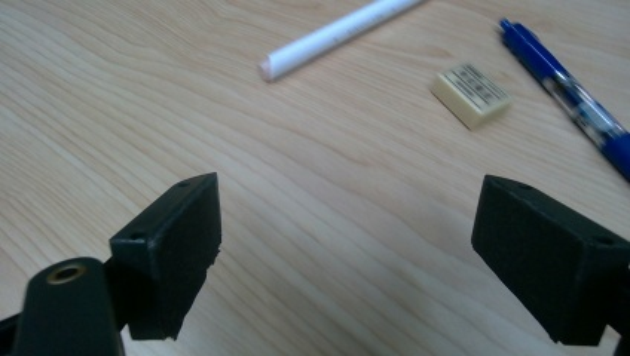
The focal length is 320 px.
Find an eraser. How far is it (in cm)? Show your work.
Pixel: (467, 92)
Opposite edges: (447, 70), (494, 117)
Size in the image = √((494 − 447)² + (117 − 70)²) = 66 px
Real size ≈ 3.3 cm
Distance from the camera = focal length × real size ÷ size in the image = 320 × 3.3 ÷ 66 = 16.0 cm
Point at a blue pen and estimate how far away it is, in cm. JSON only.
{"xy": [589, 114], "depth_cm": 15.2}
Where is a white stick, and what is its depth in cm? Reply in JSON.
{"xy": [283, 61], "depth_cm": 17.3}
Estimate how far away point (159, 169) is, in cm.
14.9
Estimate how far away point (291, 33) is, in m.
0.202
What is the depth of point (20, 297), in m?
0.110
